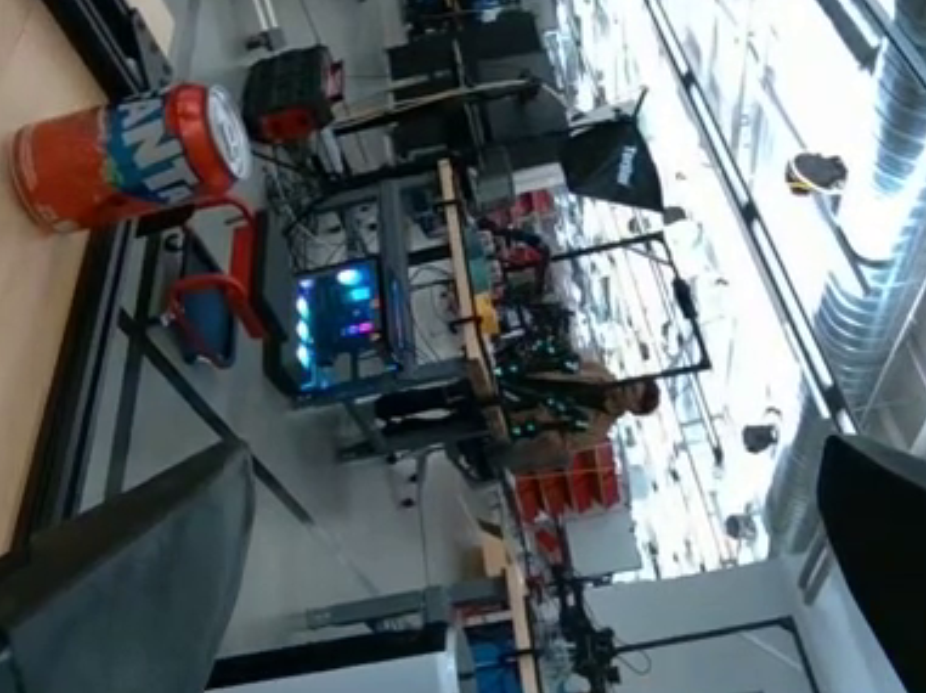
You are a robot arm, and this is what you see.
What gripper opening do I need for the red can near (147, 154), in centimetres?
6.3
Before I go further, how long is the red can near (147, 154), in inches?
5.2
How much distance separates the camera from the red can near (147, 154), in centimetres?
43.7
